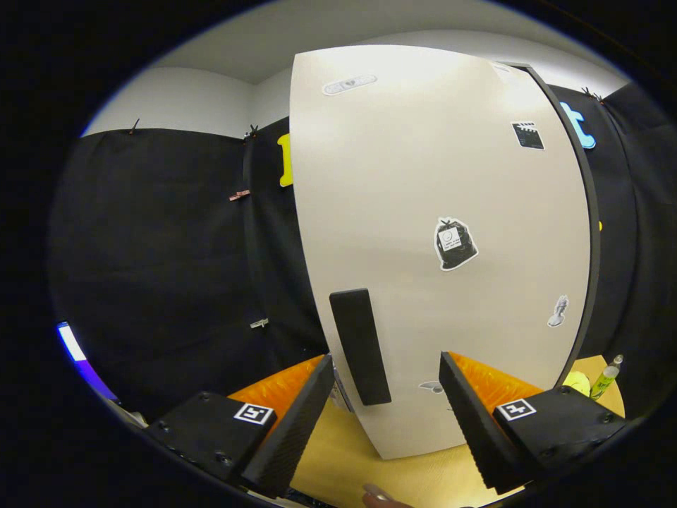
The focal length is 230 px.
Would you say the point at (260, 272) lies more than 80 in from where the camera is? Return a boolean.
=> false
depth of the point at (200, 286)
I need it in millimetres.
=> 771 mm
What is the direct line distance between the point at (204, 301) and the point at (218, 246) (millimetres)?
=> 258 mm
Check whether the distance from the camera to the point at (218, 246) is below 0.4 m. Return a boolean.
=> false
